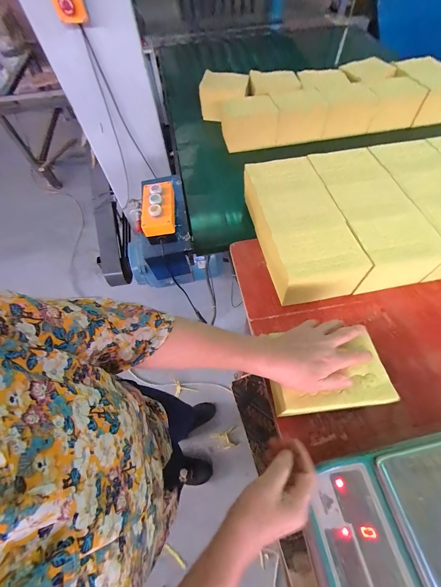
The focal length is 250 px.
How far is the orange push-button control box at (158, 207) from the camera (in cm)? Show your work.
Edges: (157, 182), (158, 236)
Real size ~ 13.4 cm
Apparent size = sqrt((158 - 157)**2 + (236 - 182)**2) = 54 px
Distance from the camera = focal length * real size / apparent size = 250 * 13.4 / 54 = 62.0 cm
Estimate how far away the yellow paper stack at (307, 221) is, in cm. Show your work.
Edges: (282, 159), (331, 298)
Real size ~ 35.0 cm
Apparent size = sqrt((331 - 282)**2 + (298 - 159)**2) = 147 px
Distance from the camera = focal length * real size / apparent size = 250 * 35.0 / 147 = 59.5 cm
